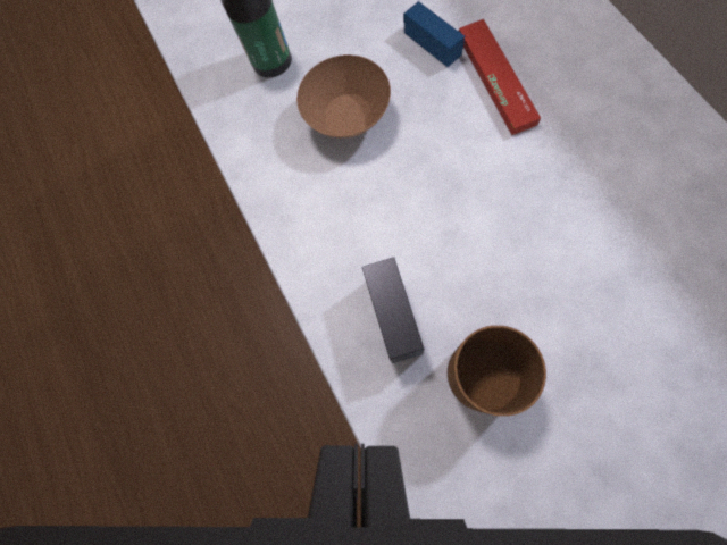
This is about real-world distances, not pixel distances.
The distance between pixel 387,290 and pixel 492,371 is 5.5 in.
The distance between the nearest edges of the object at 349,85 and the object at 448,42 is 3.3 in.
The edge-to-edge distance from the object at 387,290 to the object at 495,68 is 8.7 in.
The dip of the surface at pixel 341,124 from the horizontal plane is 0 degrees.
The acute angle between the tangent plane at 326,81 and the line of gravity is 34 degrees.
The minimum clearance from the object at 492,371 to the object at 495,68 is 9.9 in.
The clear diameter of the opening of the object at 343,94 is 4.4 in.
